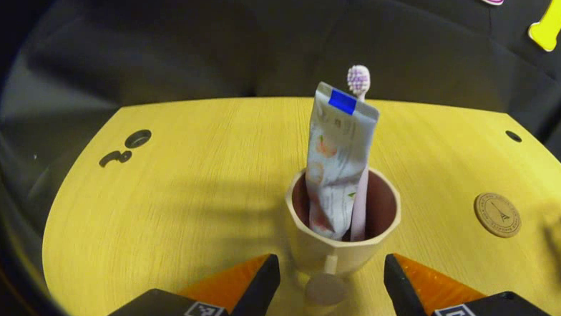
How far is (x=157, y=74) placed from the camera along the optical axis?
353mm

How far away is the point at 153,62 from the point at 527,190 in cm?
74.0

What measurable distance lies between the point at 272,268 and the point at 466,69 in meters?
0.51

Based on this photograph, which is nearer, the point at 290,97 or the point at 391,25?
the point at 391,25

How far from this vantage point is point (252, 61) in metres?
0.35

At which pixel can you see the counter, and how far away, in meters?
[187,195], 0.267 meters

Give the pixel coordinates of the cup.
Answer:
(350, 256)

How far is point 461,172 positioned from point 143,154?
0.52m

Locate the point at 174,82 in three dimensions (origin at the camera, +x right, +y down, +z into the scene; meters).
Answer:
(-0.205, -0.153, 0.376)

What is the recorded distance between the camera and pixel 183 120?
403 mm

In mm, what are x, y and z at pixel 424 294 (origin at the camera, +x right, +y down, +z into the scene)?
(63, 76, 75)

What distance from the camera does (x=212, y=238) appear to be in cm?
22.1

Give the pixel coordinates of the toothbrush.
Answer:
[358,82]

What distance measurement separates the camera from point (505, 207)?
0.705 feet

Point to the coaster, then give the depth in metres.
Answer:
[497,214], 0.208 metres

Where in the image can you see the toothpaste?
(337,159)

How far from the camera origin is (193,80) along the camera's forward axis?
1.238 ft

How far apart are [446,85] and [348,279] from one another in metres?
0.46

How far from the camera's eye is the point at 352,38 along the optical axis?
30.6cm

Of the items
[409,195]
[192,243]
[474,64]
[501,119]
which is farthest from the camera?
[501,119]

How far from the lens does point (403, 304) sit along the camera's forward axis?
80 mm

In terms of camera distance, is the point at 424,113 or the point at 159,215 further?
the point at 424,113
